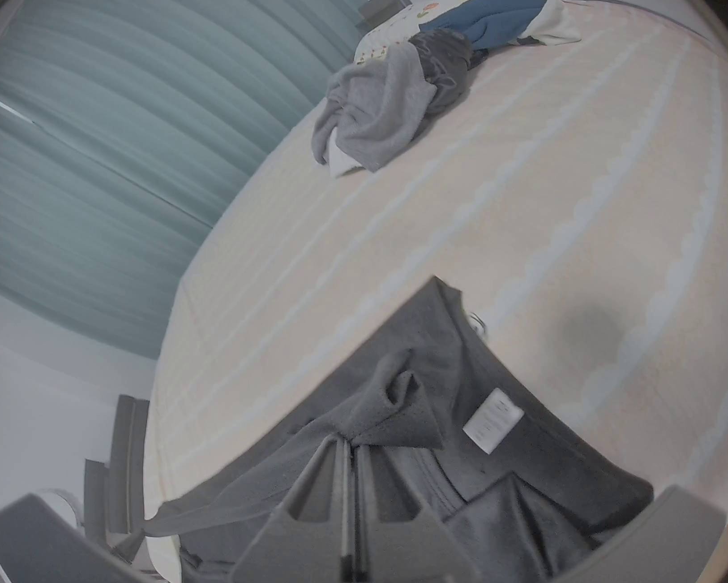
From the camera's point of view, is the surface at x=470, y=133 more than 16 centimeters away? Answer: Yes.
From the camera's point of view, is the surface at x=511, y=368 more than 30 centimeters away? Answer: No.
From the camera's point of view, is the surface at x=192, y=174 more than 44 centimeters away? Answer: Yes.
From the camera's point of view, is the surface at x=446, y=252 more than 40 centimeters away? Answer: No.
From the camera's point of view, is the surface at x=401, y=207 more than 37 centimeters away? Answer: No.
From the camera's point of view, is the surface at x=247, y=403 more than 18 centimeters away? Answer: Yes.
